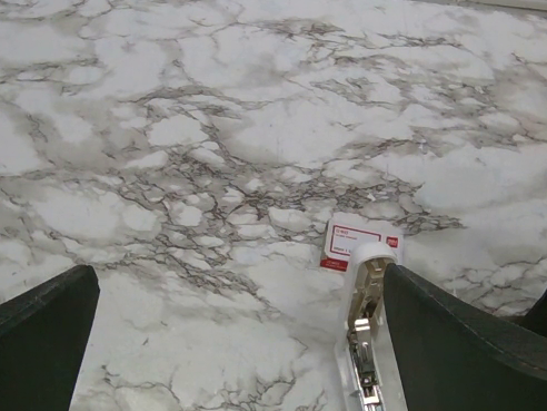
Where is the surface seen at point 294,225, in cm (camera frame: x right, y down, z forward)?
(1.9, 1.8, 43.9)

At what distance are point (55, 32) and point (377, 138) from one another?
0.376m

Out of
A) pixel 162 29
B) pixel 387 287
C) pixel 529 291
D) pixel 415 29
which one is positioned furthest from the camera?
pixel 415 29

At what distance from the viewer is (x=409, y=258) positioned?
0.432m

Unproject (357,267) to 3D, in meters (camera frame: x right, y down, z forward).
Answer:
(0.053, 0.040, 0.306)

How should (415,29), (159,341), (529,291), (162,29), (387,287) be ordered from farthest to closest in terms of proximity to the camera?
(415,29) → (162,29) → (529,291) → (159,341) → (387,287)

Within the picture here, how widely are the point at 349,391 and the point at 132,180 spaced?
264 mm

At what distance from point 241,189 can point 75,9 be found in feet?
1.030

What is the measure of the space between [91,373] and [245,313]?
0.413 feet

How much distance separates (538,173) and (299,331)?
30.2 centimetres

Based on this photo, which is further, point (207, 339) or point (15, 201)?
point (15, 201)

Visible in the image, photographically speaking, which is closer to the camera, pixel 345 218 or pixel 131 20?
pixel 345 218

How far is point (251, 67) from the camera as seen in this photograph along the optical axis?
53.5 cm

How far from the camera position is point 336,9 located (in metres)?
0.599

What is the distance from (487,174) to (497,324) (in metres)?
0.430

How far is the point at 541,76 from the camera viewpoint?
57.0 centimetres

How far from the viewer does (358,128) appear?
50.4cm

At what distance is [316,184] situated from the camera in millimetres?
464

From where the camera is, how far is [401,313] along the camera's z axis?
5.16 inches

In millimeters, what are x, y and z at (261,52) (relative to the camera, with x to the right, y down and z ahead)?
(-13, -172, 549)

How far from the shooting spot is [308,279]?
414mm

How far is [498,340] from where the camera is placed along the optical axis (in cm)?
8.8

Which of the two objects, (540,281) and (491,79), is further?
(491,79)
